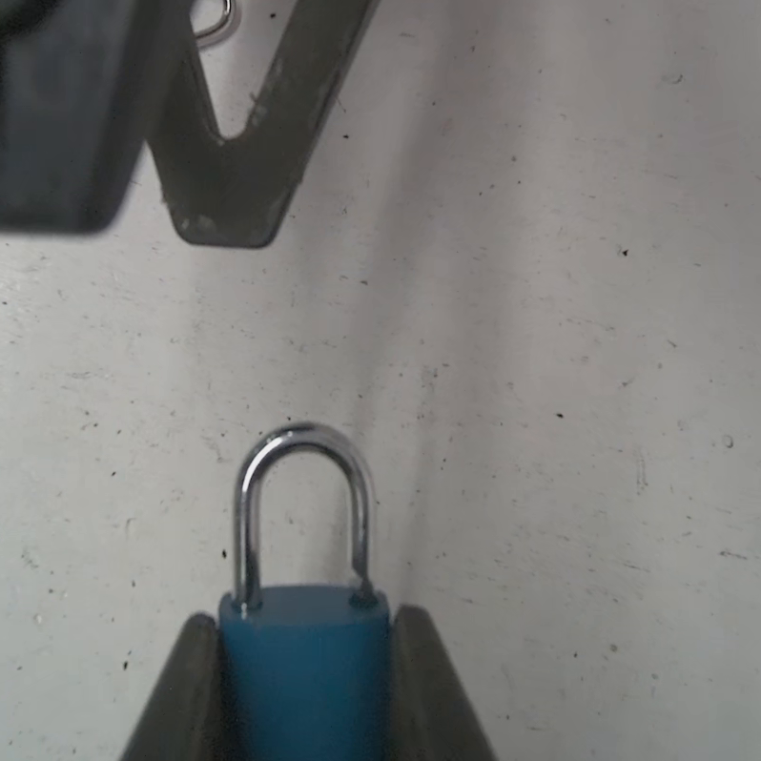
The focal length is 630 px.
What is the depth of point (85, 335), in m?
0.16
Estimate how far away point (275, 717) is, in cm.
8.6
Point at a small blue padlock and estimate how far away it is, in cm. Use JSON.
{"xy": [306, 637], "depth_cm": 8.6}
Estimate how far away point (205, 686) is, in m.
0.08
